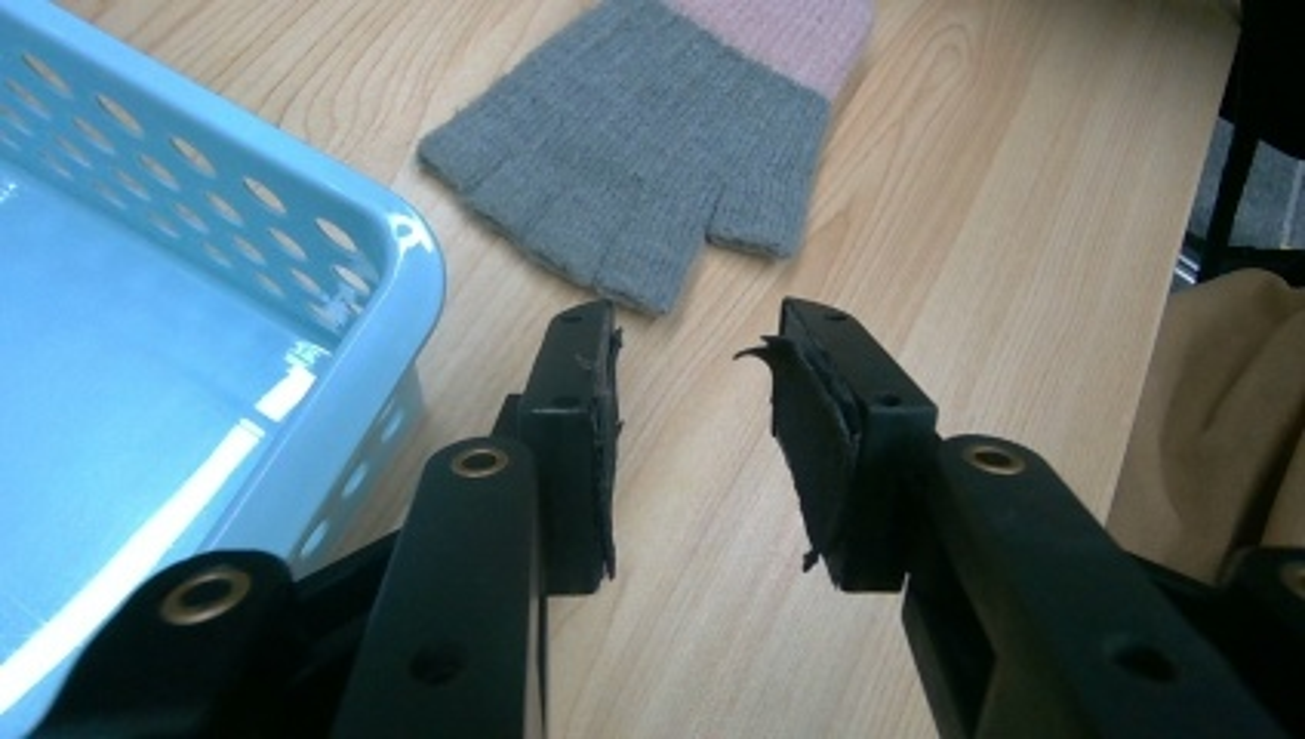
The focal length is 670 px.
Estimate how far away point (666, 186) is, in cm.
21.5
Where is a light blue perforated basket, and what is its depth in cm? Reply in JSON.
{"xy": [223, 272], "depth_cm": 17.2}
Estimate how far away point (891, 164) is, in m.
0.244
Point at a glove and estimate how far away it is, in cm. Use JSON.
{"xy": [632, 152], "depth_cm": 21.7}
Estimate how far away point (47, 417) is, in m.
0.161
